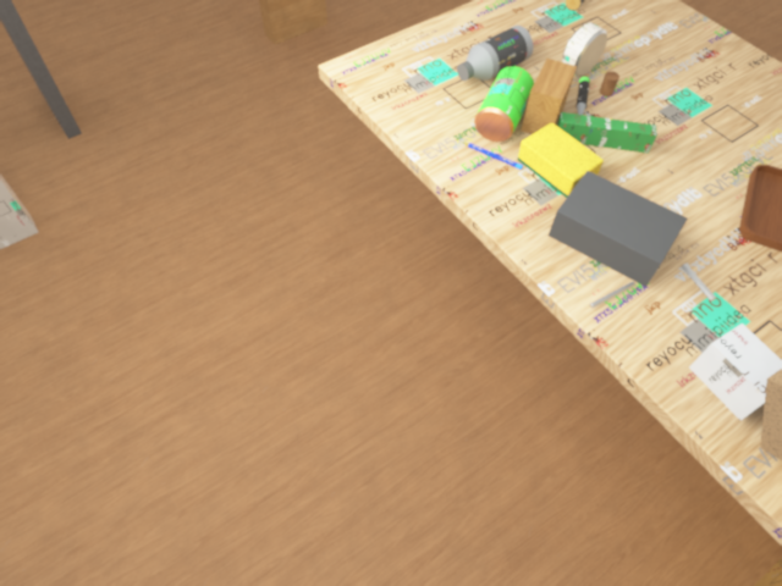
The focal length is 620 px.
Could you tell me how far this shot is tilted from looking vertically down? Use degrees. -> around 33 degrees
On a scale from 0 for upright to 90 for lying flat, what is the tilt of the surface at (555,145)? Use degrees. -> around 90 degrees
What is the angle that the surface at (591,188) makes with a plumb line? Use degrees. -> around 90 degrees
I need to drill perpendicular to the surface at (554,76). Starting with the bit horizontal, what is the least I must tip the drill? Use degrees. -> around 90 degrees
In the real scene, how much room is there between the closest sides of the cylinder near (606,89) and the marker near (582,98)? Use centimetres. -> around 1.9 centimeters
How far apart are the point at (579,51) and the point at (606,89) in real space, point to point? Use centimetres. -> around 8.1 centimeters
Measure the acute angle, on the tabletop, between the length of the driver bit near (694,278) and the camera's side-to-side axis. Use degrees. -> around 66 degrees
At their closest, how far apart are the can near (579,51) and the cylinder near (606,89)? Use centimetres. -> around 4.1 centimeters
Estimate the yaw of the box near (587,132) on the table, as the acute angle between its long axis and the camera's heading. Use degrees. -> around 81 degrees
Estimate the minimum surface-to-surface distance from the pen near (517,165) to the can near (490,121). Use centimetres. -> around 2.2 centimeters
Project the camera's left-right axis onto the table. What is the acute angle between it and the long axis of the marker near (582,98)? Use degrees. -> around 76 degrees
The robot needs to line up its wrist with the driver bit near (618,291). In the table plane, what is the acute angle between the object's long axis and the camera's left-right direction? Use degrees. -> around 30 degrees
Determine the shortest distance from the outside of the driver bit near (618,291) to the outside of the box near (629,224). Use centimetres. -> around 0.6 centimeters
